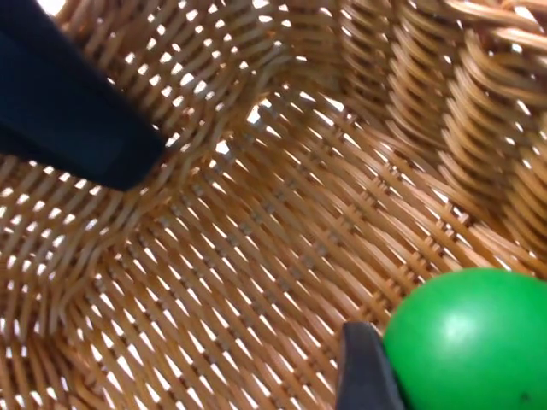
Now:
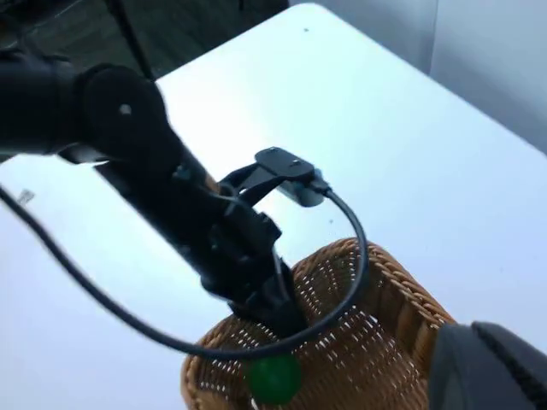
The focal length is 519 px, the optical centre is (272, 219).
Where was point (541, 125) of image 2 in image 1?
out of view
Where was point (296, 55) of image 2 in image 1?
out of view
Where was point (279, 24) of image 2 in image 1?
out of view
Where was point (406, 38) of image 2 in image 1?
out of view
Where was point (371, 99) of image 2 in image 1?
out of view
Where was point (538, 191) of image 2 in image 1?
out of view
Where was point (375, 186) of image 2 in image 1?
out of view
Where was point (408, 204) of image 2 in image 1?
out of view
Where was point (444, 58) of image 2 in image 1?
out of view
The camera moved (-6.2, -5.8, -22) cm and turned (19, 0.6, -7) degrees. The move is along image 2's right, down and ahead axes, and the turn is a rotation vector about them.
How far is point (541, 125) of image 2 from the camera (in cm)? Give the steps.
In image 1: out of view, so can't triangulate
Depth ≈ 69.6 cm
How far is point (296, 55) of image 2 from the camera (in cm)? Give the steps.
In image 1: out of view, so can't triangulate
Depth ≈ 79.3 cm
